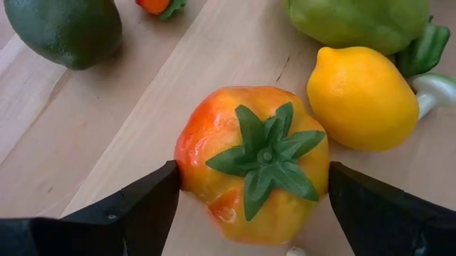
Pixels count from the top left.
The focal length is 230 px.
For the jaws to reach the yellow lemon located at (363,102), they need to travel 6.1 cm to the right, 2.8 cm up and 2.5 cm forward.
